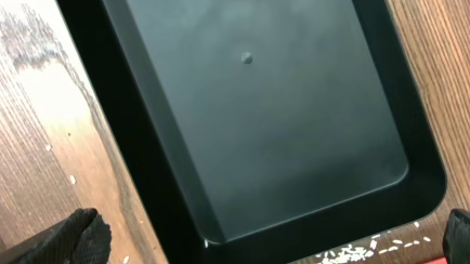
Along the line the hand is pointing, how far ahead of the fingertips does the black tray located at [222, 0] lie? Along where the gripper points, the separation between its tips and the black tray located at [222, 0] is 0.186 m.
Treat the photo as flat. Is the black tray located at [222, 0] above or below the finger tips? The black tray located at [222, 0] appears above the finger tips in the photo.
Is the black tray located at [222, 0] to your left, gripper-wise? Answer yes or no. yes
